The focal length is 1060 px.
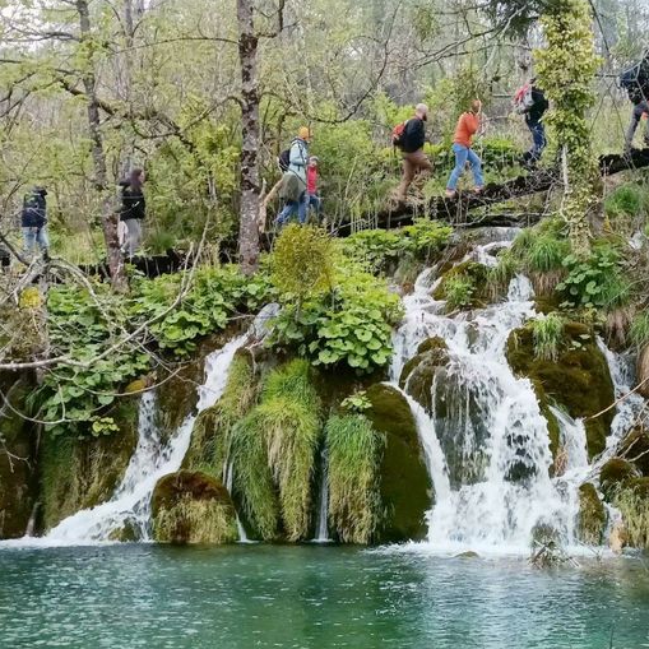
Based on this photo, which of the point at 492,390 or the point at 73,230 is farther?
the point at 73,230

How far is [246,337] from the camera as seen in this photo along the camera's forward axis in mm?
14233

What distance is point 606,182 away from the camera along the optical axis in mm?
17539

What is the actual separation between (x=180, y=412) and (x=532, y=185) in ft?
23.0

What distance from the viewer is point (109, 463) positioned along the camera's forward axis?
1335 centimetres

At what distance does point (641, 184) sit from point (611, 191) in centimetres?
51

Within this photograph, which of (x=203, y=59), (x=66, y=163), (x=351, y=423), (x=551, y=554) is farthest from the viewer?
(x=203, y=59)

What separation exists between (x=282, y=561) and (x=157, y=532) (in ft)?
6.54

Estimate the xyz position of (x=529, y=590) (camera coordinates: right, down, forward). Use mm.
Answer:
(1779, 2309, 9165)

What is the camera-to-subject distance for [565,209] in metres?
14.8

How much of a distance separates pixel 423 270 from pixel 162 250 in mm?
5100

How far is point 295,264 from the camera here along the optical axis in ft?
43.3

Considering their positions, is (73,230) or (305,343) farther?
(73,230)

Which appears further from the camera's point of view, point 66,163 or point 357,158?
point 357,158

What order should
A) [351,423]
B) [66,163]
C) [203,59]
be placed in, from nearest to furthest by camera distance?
[351,423]
[66,163]
[203,59]

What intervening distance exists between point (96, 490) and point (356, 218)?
7180 mm

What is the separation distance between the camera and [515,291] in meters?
14.8

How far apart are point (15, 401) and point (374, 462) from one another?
192 inches

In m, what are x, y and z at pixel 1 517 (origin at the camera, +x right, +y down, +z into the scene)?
(-3.96, 2.36, 13.11)

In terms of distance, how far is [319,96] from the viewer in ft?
62.7

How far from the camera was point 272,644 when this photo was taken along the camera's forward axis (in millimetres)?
7736

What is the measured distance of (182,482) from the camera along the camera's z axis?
12.3 meters

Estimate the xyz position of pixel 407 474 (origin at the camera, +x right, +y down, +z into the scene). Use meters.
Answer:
(0.95, 1.73, 12.17)
